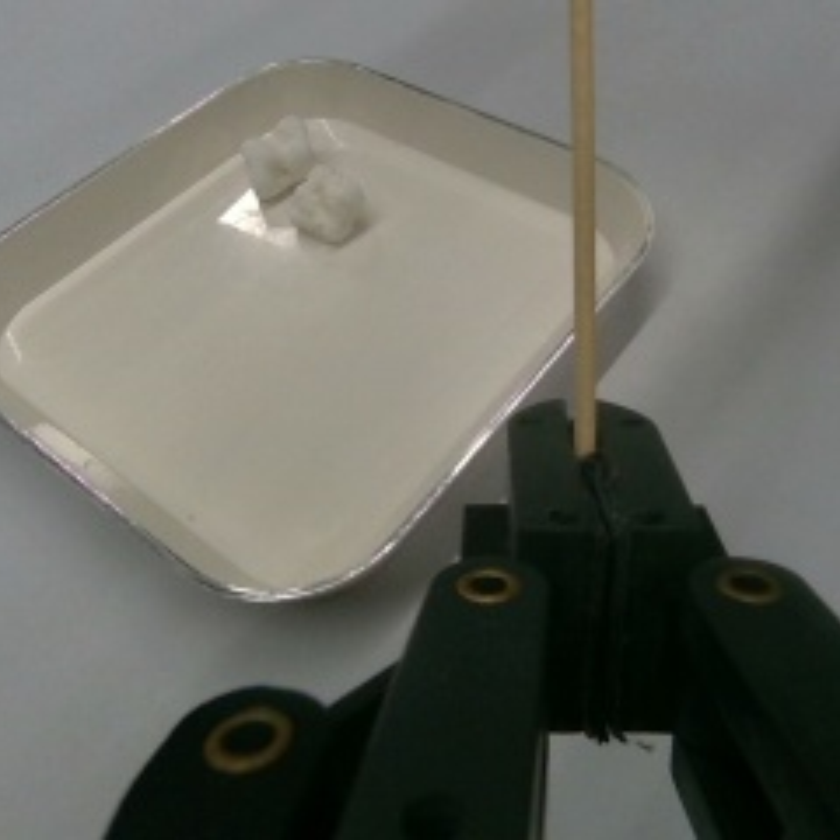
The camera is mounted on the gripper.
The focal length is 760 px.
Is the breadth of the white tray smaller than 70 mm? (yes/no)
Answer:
no
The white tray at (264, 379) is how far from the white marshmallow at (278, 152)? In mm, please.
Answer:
77
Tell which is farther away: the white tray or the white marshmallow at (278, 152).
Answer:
white marshmallow
